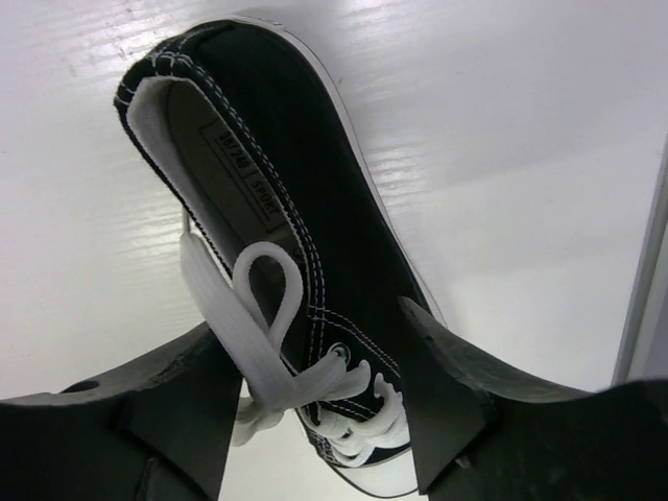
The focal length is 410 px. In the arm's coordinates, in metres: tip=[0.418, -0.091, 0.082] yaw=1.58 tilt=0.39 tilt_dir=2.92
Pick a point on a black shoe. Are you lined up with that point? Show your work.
Black shoe: at (231, 109)
Going straight down, the gripper lands at: (321, 306)
Offset right in the image ≈ -0.020 m
Offset up in the image ≈ 0.072 m
Image right, in the arm's axes = (cos(yaw), sin(yaw)) = (cos(1.58), sin(1.58)) = (-0.009, 1.000)
Image up, in the arm's axes = (-sin(yaw), cos(yaw)) = (-1.000, -0.009)
Move = offset right × image right + offset up × image up = -0.020 × (-0.009, 1.000) + 0.072 × (-1.000, -0.009) = (-0.072, -0.021) m
Goal = tip + move = (0.418, -0.091) + (-0.072, -0.021) = (0.346, -0.112) m
Length of the move = √((-0.072)² + (-0.021)²) = 0.075 m
Lined up (within 0.02 m)? 0.075 ≥ 0.02, so no
